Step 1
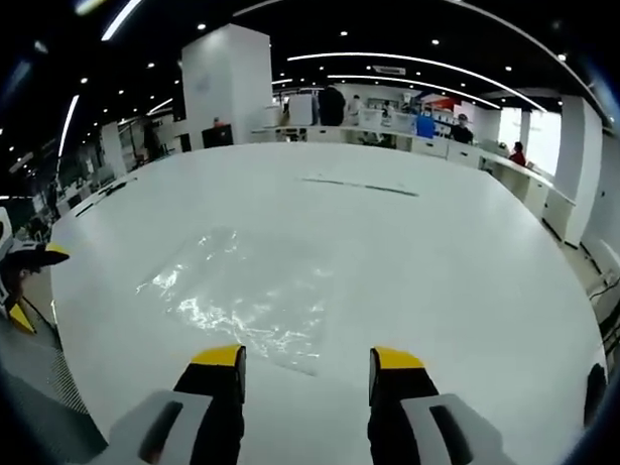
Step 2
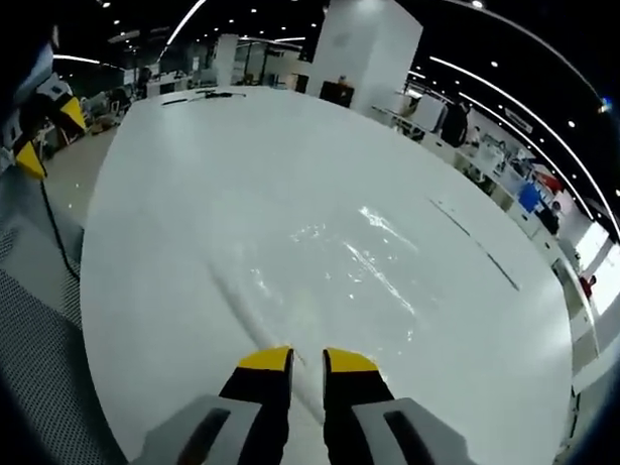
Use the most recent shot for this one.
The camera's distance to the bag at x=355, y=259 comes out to nine inches.
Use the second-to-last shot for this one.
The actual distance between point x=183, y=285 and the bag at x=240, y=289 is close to three inches.
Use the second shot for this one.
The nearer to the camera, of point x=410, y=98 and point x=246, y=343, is point x=246, y=343.
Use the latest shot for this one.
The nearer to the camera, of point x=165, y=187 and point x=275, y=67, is point x=165, y=187.
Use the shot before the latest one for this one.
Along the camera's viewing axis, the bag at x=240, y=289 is eight inches out.
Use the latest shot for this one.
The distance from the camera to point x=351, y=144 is twenty-one inches.
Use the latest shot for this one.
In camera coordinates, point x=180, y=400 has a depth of four inches.
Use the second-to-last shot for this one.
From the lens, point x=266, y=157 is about thirty inches away.
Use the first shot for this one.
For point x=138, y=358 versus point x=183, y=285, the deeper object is point x=183, y=285.
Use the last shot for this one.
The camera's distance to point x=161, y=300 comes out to six inches.
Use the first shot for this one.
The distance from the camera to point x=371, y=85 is one hundred eighty-seven inches.
